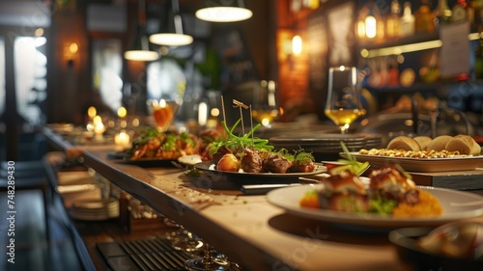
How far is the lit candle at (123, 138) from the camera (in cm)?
284.2
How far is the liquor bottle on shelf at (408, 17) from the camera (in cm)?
571.3
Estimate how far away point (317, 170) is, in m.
1.195
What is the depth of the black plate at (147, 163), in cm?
180.0
